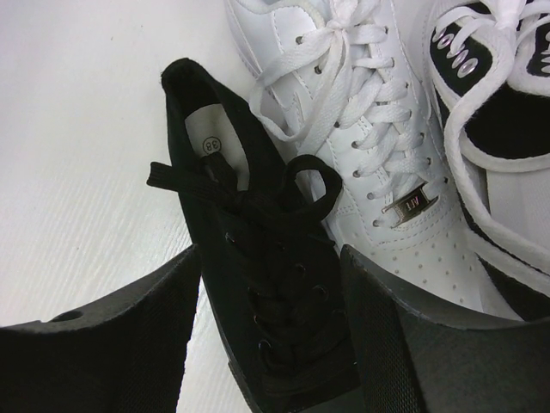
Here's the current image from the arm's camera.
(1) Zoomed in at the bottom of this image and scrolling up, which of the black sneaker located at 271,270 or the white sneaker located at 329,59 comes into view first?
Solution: The black sneaker.
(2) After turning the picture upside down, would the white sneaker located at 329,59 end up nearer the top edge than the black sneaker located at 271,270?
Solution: No.
